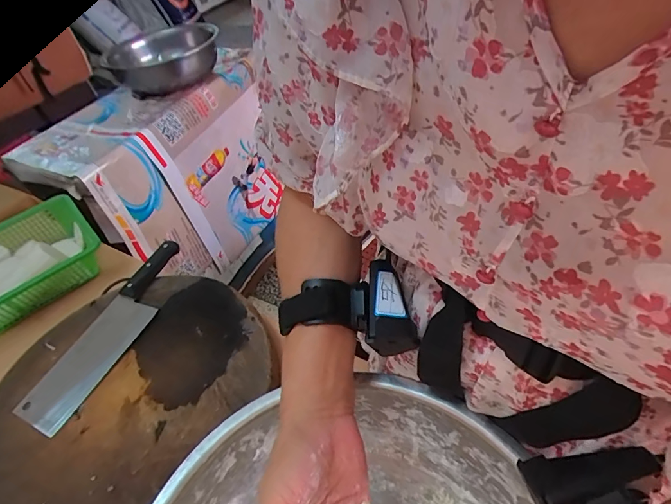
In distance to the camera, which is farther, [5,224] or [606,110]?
[5,224]

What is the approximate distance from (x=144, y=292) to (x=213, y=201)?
653 millimetres

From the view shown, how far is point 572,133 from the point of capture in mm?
147

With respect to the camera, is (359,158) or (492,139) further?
(359,158)

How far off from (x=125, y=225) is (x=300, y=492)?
2.950 ft

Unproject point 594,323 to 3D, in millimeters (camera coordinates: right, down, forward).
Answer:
(109, 30, 161)

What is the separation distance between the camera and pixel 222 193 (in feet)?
4.00

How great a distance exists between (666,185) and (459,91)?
0.265ft

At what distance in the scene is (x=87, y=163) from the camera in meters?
0.90

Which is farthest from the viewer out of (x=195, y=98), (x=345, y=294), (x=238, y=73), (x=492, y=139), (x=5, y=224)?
(x=238, y=73)

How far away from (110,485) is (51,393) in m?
0.16

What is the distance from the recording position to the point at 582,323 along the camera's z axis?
0.549 feet

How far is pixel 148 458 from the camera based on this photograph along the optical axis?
40.7cm

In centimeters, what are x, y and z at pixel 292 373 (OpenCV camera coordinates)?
(-3.2, 9.0, 28.4)

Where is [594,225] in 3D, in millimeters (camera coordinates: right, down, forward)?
(105, -11, 155)

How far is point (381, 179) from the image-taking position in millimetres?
225

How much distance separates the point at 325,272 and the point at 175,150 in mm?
869

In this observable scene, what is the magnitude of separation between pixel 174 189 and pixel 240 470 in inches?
33.37

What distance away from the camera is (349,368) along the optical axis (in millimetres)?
298

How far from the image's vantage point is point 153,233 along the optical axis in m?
1.02

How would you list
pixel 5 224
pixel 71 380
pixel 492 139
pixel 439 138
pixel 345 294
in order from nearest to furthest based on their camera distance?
pixel 492 139, pixel 439 138, pixel 345 294, pixel 71 380, pixel 5 224

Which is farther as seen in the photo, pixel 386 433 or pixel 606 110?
pixel 386 433

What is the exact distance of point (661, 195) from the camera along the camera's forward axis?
0.13 m
